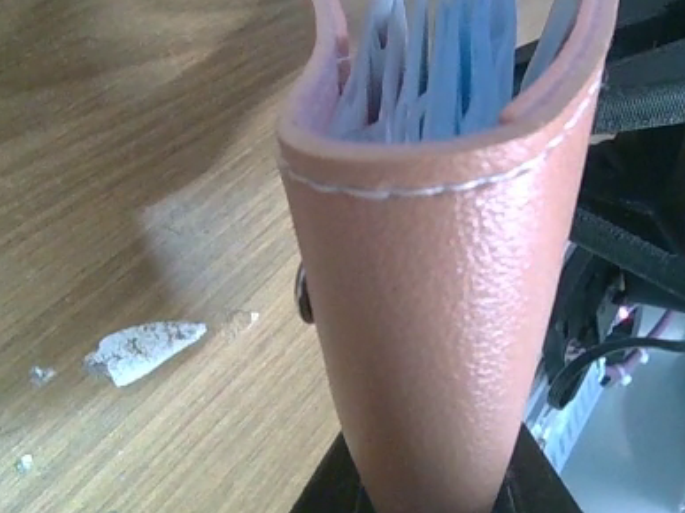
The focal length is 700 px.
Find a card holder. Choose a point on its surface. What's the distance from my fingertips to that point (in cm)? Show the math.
Where the fingertips would meet: at (438, 461), depth ≈ 9.5 cm
Card holder: at (432, 232), depth ≈ 4.5 cm
Ahead = object depth - fingertip depth = 4.5 - 9.5 = -5.0 cm
Right of the fingertips ≈ -0.1 cm
Down from the fingertips ≈ -3.3 cm
Straight-line distance = √(ahead² + right² + down²) = √((-5.0)² + (-0.1)² + (-3.3)²) = 6.0 cm
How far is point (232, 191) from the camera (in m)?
0.170
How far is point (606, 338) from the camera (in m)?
0.403
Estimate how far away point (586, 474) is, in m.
0.460
